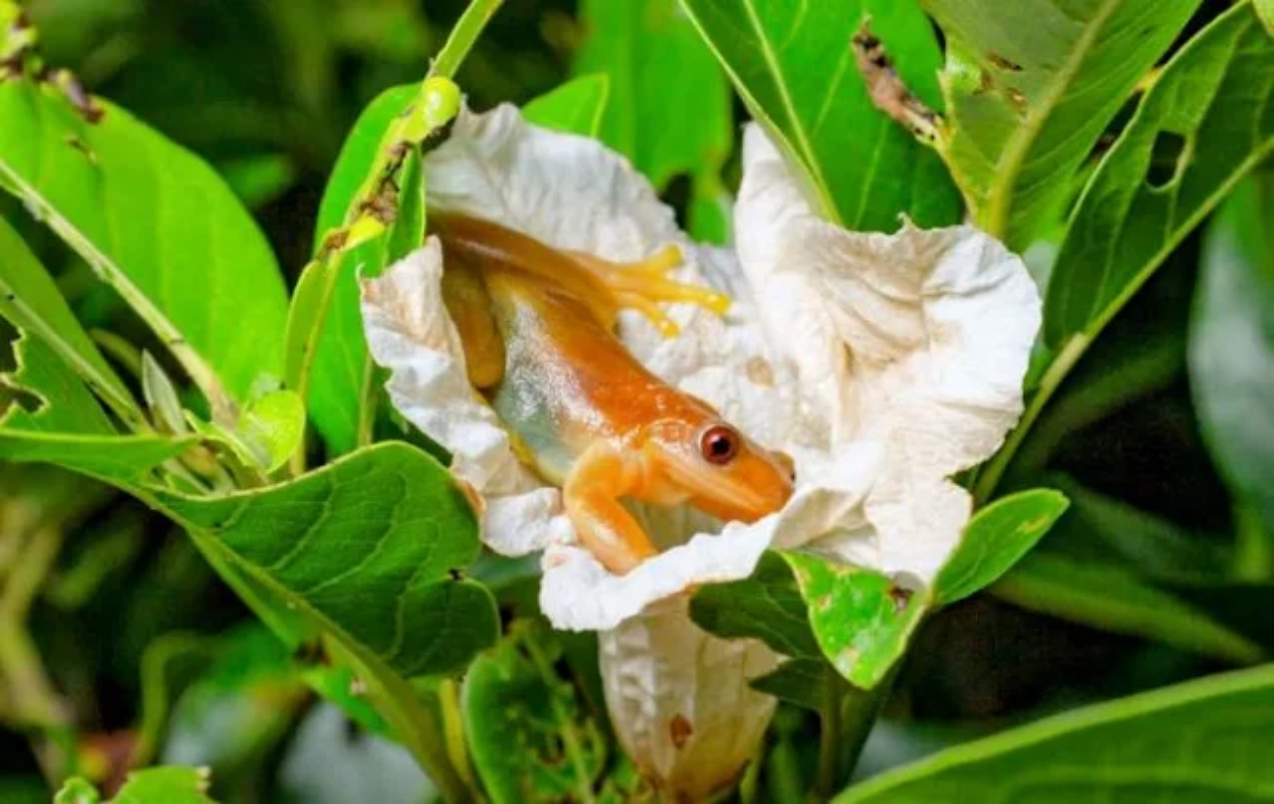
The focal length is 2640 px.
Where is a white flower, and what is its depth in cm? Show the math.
Location: (769, 365)
Edges: (369, 287), (966, 496)
Apparent span = sqrt((966 - 369)^2 + (496 - 287)^2) = 633 px
True span ≈ 5.4 cm
Distance = focal length * true span / apparent span = 2640 * 5.4 / 633 = 22.5 cm
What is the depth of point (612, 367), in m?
0.236
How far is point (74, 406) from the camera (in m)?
0.223
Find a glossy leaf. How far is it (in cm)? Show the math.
Location: (361, 556)
Edges: (158, 496), (492, 607)
Apparent span = sqrt((492 - 158)^2 + (607 - 496)^2) = 352 px
True span ≈ 3.0 cm
Distance = focal length * true span / apparent span = 2640 * 3.0 / 352 = 22.5 cm
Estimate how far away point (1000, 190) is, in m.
0.235
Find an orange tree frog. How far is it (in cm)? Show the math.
Location: (594, 385)
Edges: (442, 213), (741, 520)
Apparent span = sqrt((741 - 442)^2 + (520 - 213)^2) = 429 px
True span ≈ 3.8 cm
Distance = focal length * true span / apparent span = 2640 * 3.8 / 429 = 23.4 cm
